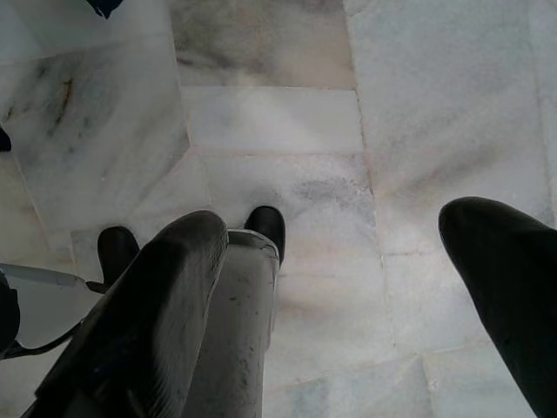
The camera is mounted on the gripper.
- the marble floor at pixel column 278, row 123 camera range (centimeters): 60.6
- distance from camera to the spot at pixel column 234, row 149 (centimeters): 60.8
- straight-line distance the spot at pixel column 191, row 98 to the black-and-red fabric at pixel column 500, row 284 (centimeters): no black-and-red fabric visible
